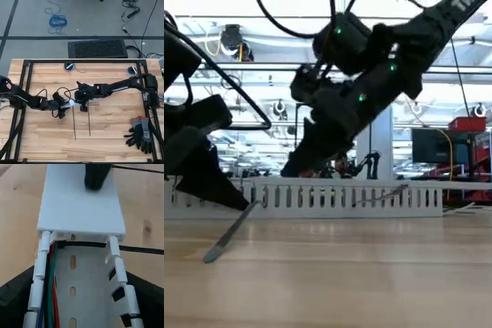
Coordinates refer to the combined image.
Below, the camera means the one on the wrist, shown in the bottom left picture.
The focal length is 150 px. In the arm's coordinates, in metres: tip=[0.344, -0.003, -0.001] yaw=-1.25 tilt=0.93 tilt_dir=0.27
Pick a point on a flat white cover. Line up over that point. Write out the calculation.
Flat white cover: at (80, 207)
Going straight down, the gripper lands at: (74, 275)
Error right in the picture ≈ 0.001 m
Error up in the picture ≈ 0.032 m
Picture right, in the arm's axes = (cos(yaw), sin(yaw)) = (cos(-1.25), sin(-1.25)) = (0.315, -0.949)
Picture up, in the arm's axes = (-sin(yaw), cos(yaw)) = (0.949, 0.315)
Move = error right × picture right + error up × picture up = 0.001 × (0.315, -0.949) + 0.032 × (0.949, 0.315) = (0.031, 0.009) m
New position = tip + move = (0.344, -0.003) + (0.031, 0.009) = (0.375, 0.006) m
Length of the move = √(0.031² + 0.009²) = 0.032 m
Lined up to begin with (within 0.02 m)? 0.032 ≥ 0.02, so no
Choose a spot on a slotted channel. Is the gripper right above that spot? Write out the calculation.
Slotted channel: at (85, 278)
Going straight down, the gripper lands at: (74, 275)
Error right in the picture ≈ 0.009 m
Error up in the picture ≈ -0.003 m
Picture right, in the arm's axes = (cos(yaw), sin(yaw)) = (cos(-1.25), sin(-1.25)) = (0.315, -0.949)
Picture up, in the arm's axes = (-sin(yaw), cos(yaw)) = (0.949, 0.315)
Move = error right × picture right + error up × picture up = 0.009 × (0.315, -0.949) + (-0.003) × (0.949, 0.315) = (0.000, -0.009) m
New position = tip + move = (0.344, -0.003) + (0.000, -0.009) = (0.344, -0.012) m
Length of the move = √(0.000² + (-0.009)²) = 0.009 m
Lined up (within 0.02 m)? 0.009 < 0.02, so yes
